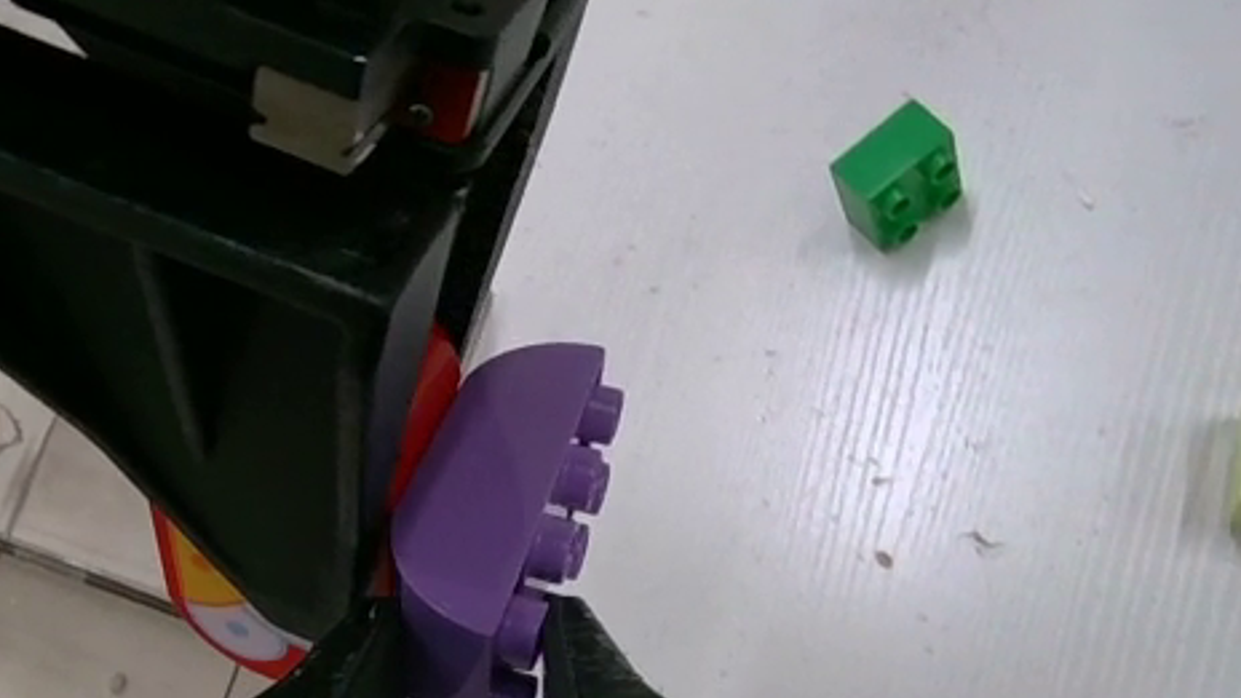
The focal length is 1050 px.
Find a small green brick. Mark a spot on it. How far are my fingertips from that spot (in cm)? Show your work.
Where the fingertips would meet: pixel (468, 619), depth ≈ 14.9 cm
Small green brick: pixel (897, 180), depth ≈ 31.1 cm
Ahead = object depth − fingertip depth = 31.1 − 14.9 = 16.2 cm
Right of the fingertips ≈ 12.1 cm
Down from the fingertips ≈ -11.3 cm
Total distance = √(ahead² + right² + down²) = √(16.2² + 12.1² + (-11.3)²) = 23.2 cm
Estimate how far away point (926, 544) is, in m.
0.305
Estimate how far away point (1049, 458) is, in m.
0.297
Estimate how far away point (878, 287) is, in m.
0.336
